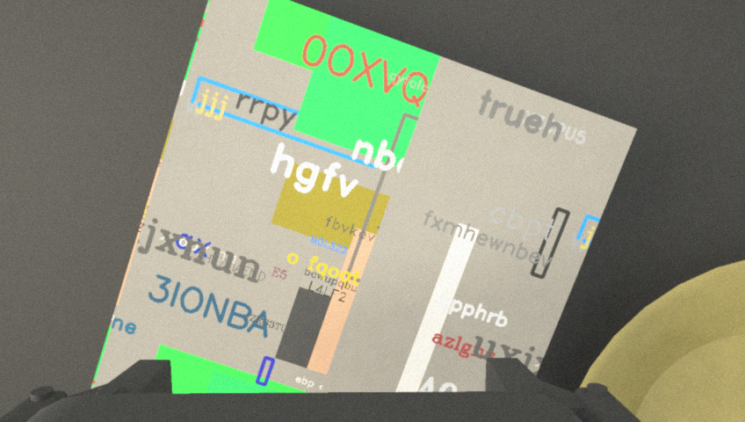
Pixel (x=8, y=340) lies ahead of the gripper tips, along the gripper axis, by 5.3 centimetres.
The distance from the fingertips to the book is 5.4 centimetres.
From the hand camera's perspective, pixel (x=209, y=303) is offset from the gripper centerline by 1.4 centimetres up.
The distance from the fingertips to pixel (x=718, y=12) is 18.4 centimetres.
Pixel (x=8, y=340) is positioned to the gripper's left.
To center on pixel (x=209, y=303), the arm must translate left.
